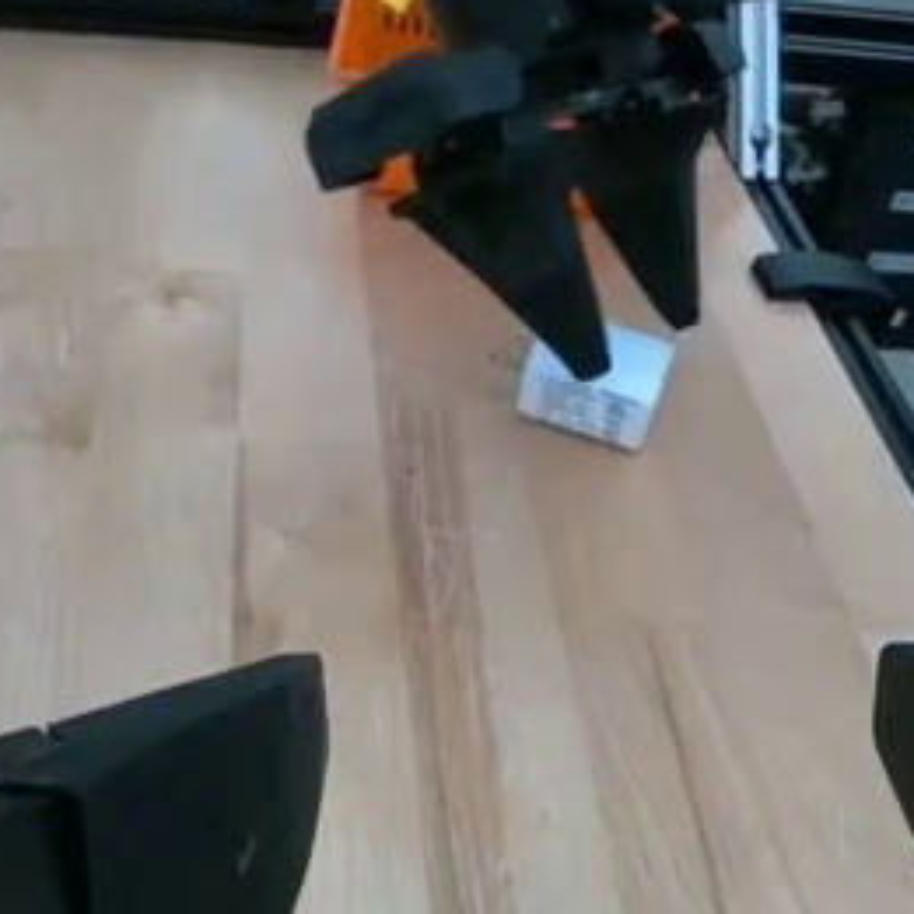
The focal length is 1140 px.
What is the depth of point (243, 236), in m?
0.456
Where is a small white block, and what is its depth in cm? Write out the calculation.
Location: (607, 407)
Edges: (526, 359), (661, 399)
Size in the image = √((661 - 526)² + (399 - 359)²) = 141 px
Actual size ≈ 4.7 cm
Depth = focal length · actual size / size in the image = 1140 · 4.7 / 141 = 38.0 cm
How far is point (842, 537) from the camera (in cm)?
37.9
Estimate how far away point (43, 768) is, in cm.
6.3
